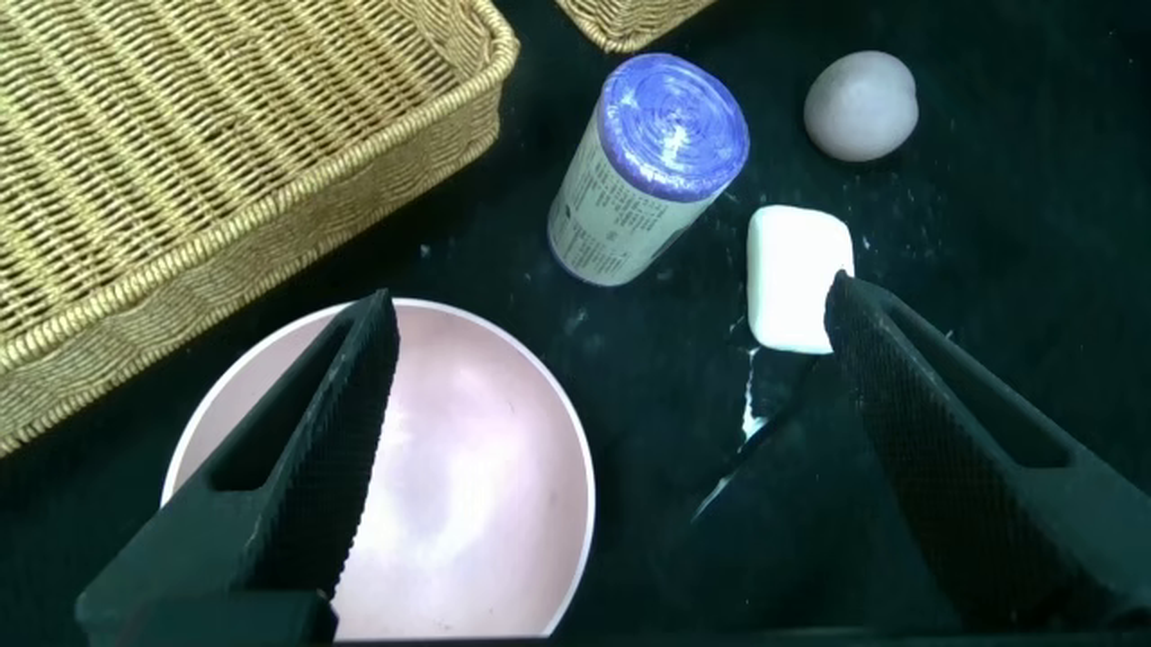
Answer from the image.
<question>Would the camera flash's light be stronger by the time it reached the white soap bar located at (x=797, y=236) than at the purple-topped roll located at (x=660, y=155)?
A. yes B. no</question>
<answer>B.</answer>
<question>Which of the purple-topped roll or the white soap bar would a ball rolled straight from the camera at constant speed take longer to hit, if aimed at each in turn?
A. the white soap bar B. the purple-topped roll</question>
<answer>A.</answer>
